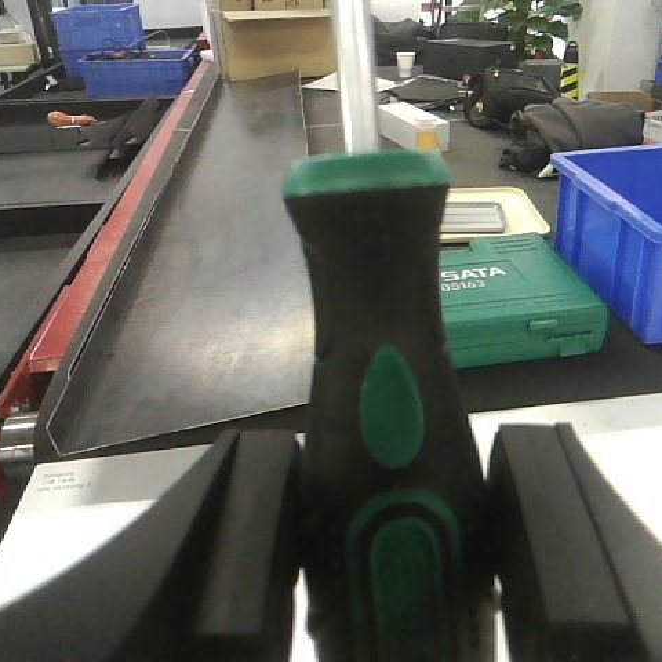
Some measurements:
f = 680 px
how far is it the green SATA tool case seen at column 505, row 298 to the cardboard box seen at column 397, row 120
around 100.6cm
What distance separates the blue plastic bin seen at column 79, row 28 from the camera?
around 307.5cm
